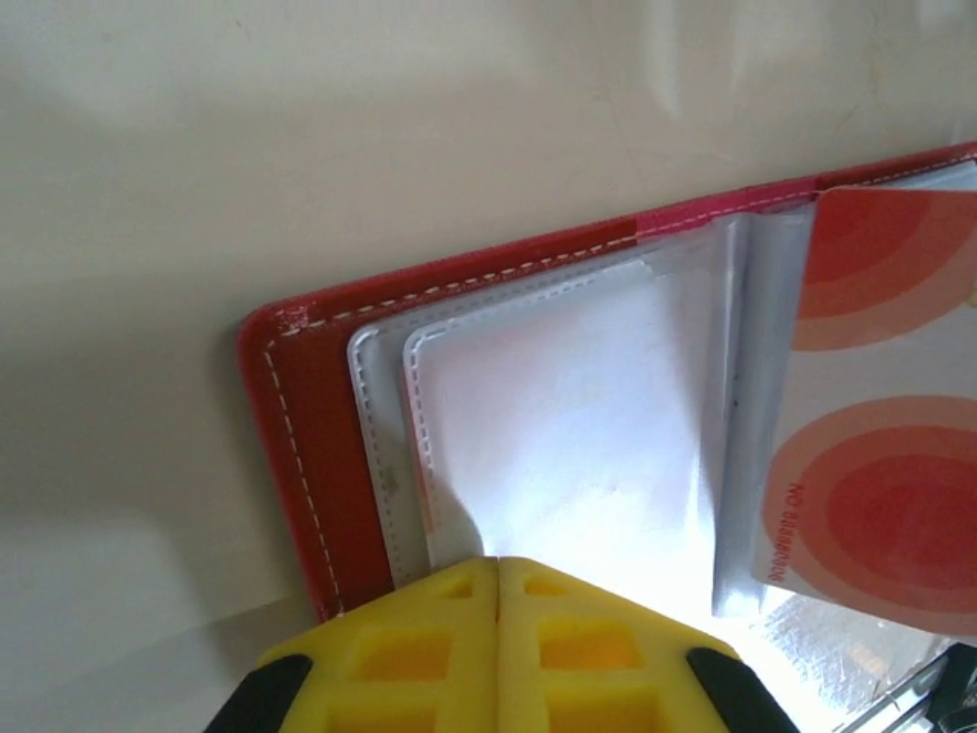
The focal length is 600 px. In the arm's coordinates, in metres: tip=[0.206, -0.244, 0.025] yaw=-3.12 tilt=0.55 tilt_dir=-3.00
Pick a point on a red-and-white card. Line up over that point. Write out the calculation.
Red-and-white card: at (886, 458)
Where the gripper would land: (467, 552)
Error right in the picture ≈ 0.061 m
Error up in the picture ≈ 0.015 m
Picture right, in the arm's axes = (cos(yaw), sin(yaw)) = (cos(-3.12), sin(-3.12)) = (-1.000, -0.022)
Picture up, in the arm's axes = (-sin(yaw), cos(yaw)) = (0.022, -1.000)
Move = error right × picture right + error up × picture up = 0.061 × (-1.000, -0.022) + 0.015 × (0.022, -1.000) = (-0.061, -0.016) m
New position = tip + move = (0.206, -0.244) + (-0.061, -0.016) = (0.145, -0.260) m
Distance to move = √((-0.061)² + (-0.016)²) = 0.063 m
Lined up already (within 0.02 m)? 0.063 ≥ 0.02, so no
